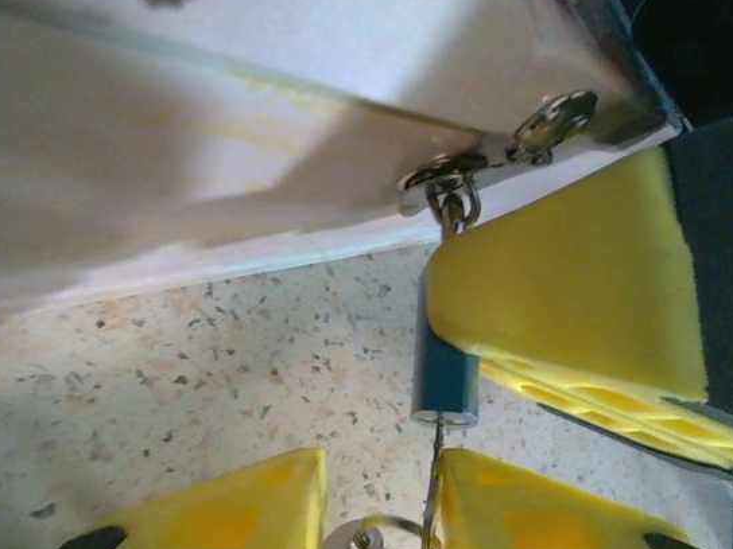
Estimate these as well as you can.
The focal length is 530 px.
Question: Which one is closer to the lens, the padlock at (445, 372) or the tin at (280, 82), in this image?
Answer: The tin.

